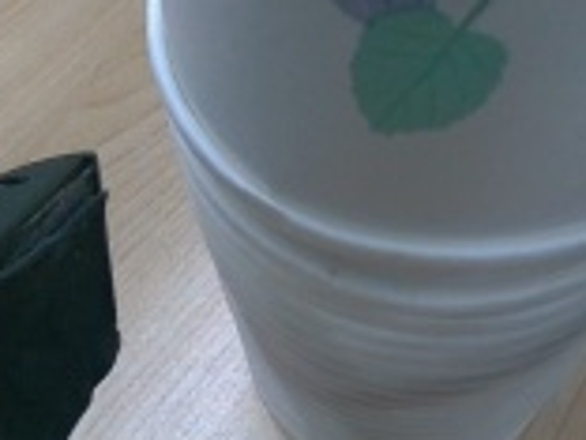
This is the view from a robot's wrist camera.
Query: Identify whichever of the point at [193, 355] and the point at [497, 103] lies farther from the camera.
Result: The point at [193, 355]
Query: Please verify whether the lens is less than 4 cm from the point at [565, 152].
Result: No
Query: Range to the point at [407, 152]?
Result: 7.3 cm
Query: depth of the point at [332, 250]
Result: 8.4 cm
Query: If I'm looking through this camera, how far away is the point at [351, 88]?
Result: 6.9 cm
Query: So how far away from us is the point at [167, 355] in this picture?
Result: 18.9 cm
